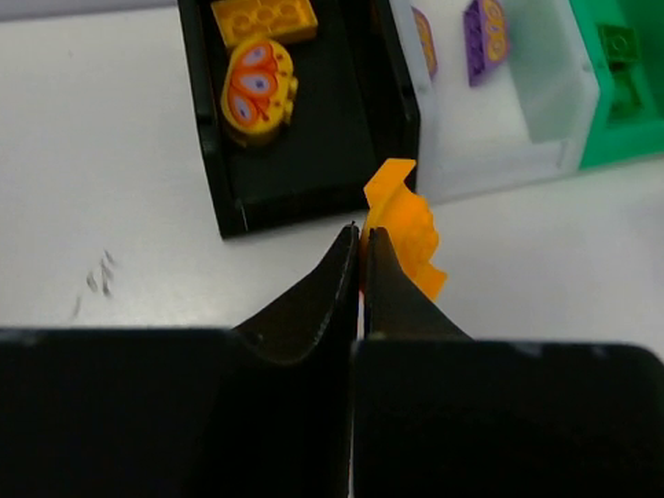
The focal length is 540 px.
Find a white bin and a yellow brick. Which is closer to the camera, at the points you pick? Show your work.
White bin: pixel (513, 123), depth ≈ 40.6 cm
Yellow brick: pixel (266, 14), depth ≈ 36.3 cm
Comparison: 36.3 < 40.6
Closer to the camera: yellow brick
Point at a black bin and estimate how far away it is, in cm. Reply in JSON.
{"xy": [204, 88], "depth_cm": 28.2}
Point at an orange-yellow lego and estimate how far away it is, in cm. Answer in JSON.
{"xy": [403, 226], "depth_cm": 15.2}
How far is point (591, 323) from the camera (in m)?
0.379
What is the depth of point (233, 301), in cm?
33.1
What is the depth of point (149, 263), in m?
0.326
